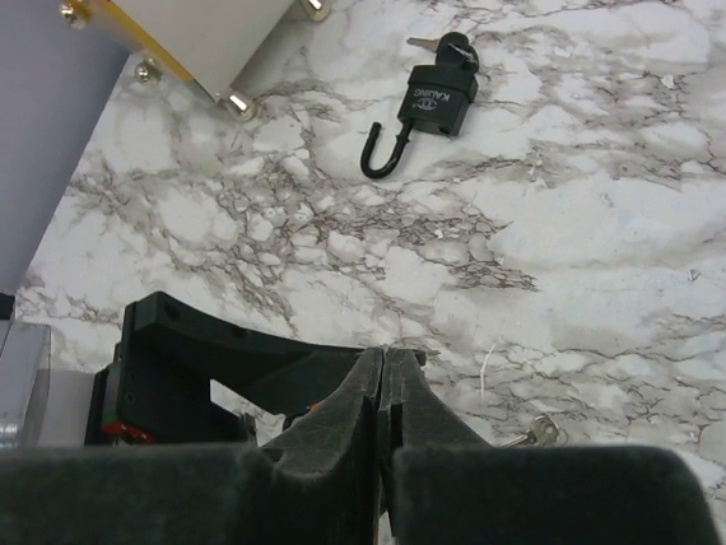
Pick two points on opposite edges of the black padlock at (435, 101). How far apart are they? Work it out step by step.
Actual size: about 13.4 cm
Edges: (380, 178), (473, 48)
Apparent size = sqrt((473 - 380)^2 + (178 - 48)^2) = 160 px
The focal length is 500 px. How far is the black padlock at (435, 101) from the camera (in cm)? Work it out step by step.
Depth = focal length * actual size / apparent size = 500 * 13.4 / 160 = 41.9 cm
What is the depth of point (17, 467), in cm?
3.4
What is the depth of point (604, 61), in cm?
39.4
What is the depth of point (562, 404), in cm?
34.3
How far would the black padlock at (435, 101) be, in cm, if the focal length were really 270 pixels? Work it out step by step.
Depth = focal length * actual size / apparent size = 270 * 13.4 / 160 = 22.6 cm
